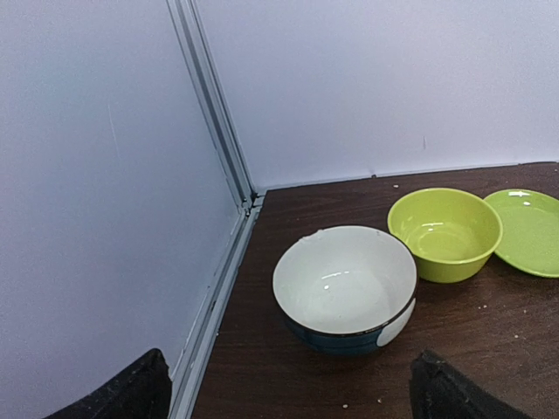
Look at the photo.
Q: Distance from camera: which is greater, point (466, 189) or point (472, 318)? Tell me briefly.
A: Between point (466, 189) and point (472, 318), the more distant from the lens is point (466, 189).
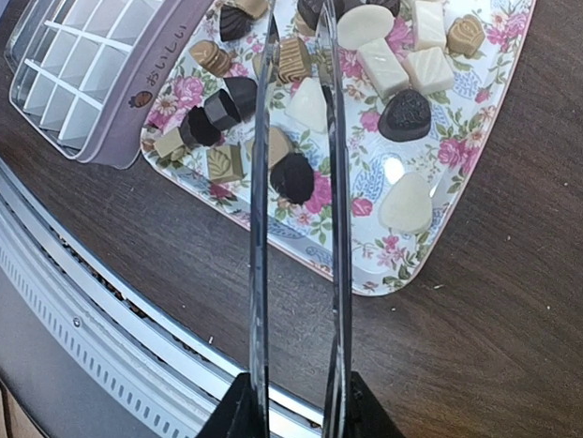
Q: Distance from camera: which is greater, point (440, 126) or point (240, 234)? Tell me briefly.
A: Between point (440, 126) and point (240, 234), the more distant from the lens is point (240, 234).
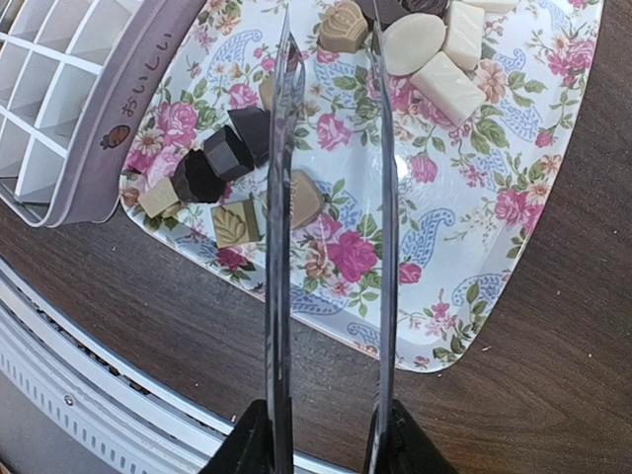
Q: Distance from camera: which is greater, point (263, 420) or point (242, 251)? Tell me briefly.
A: Between point (263, 420) and point (242, 251), the more distant from the lens is point (242, 251).
